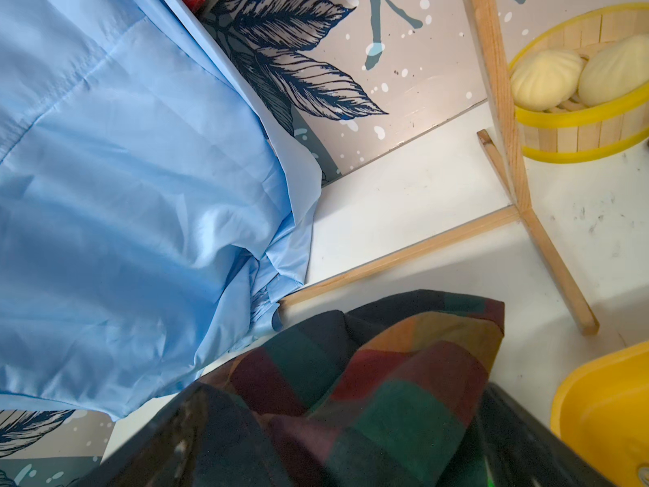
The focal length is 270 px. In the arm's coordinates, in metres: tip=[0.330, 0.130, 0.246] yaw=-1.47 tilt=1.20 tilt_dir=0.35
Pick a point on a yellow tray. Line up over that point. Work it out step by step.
Yellow tray: at (619, 416)
Going straight down, the gripper lands at: (410, 420)
Error right in the picture ≈ 0.110 m
Error up in the picture ≈ 0.013 m
Picture right, in the arm's axes = (cos(yaw), sin(yaw)) = (cos(-1.47), sin(-1.47)) = (0.101, -0.995)
Picture up, in the arm's axes = (-sin(yaw), cos(yaw)) = (0.995, 0.101)
Move = error right × picture right + error up × picture up = 0.110 × (0.101, -0.995) + 0.013 × (0.995, 0.101) = (0.024, -0.108) m
Target = tip + move = (0.330, 0.130) + (0.024, -0.108) = (0.354, 0.022) m
Length of the move = √(0.024² + (-0.108)²) = 0.111 m
Already lined up (within 0.02 m)? 0.111 ≥ 0.02, so no
